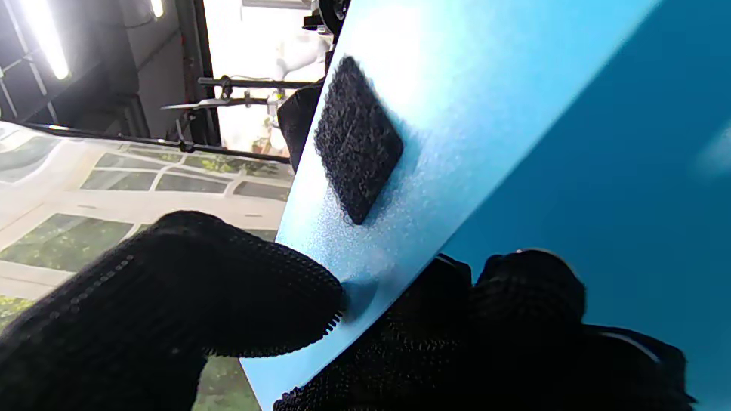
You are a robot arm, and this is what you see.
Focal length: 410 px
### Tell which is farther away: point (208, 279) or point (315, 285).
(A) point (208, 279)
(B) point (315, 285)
(B)

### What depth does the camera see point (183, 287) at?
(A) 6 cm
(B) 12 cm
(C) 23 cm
(A)

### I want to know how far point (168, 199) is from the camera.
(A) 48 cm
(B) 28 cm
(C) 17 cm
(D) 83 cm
(D)

